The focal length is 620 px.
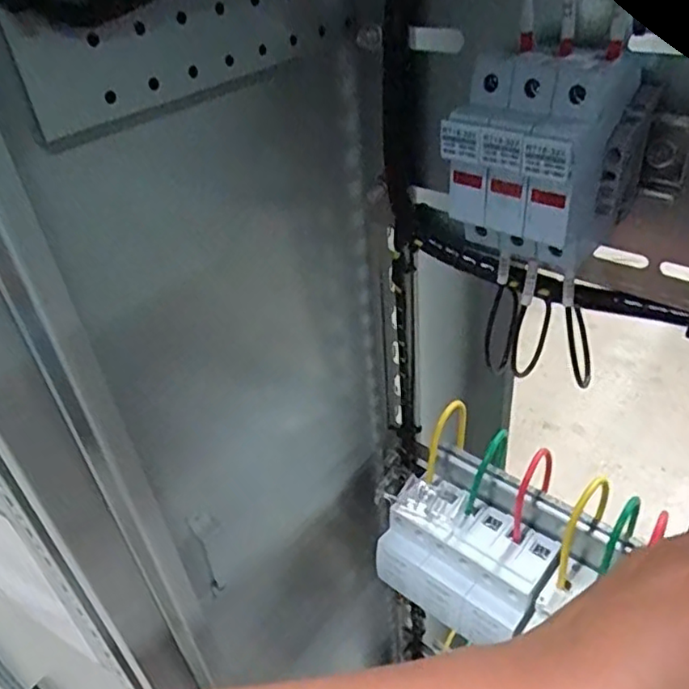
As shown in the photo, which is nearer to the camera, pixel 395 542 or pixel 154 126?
pixel 154 126

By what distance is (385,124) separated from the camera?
327mm

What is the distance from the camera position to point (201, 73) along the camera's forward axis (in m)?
0.268

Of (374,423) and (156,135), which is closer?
(156,135)

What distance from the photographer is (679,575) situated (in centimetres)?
20.7

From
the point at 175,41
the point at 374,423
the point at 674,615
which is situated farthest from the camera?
the point at 374,423

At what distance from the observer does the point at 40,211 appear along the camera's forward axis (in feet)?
0.782

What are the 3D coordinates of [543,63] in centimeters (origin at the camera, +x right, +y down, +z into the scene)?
(7.5, -10.5, 23.1)

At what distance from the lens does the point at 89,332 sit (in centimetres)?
29.1

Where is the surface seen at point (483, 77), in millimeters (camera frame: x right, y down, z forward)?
(55, -106, 244)

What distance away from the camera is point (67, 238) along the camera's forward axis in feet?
0.856

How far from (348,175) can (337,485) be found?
0.792 feet

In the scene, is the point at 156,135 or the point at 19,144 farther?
the point at 156,135

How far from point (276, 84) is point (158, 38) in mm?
73

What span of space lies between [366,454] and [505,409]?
0.543 feet

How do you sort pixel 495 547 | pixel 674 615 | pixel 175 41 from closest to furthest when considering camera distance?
1. pixel 674 615
2. pixel 175 41
3. pixel 495 547

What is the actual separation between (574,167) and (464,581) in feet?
0.974

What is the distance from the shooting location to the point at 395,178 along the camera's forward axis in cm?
34.4

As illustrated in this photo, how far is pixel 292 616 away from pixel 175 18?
435mm

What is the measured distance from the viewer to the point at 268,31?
28.5cm

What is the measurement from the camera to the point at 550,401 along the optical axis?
1.909m

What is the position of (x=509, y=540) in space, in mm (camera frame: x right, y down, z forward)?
(112, 133, 417)

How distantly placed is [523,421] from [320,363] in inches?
62.78
